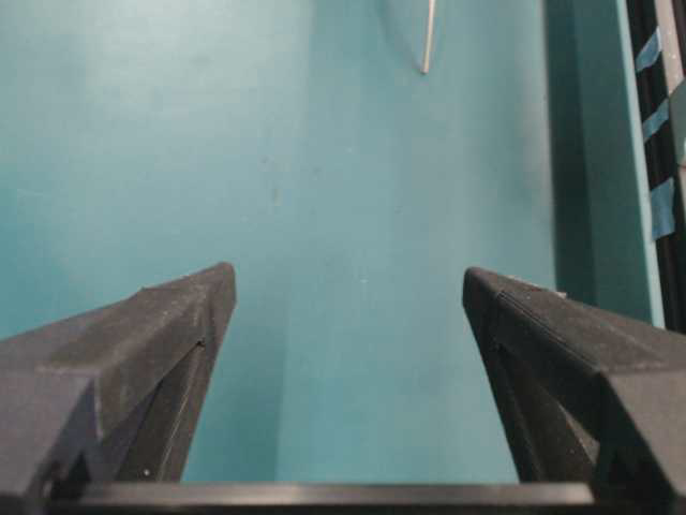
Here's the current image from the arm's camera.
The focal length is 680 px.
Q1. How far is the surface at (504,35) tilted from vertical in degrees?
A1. 90

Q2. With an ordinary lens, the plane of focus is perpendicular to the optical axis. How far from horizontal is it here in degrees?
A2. 23

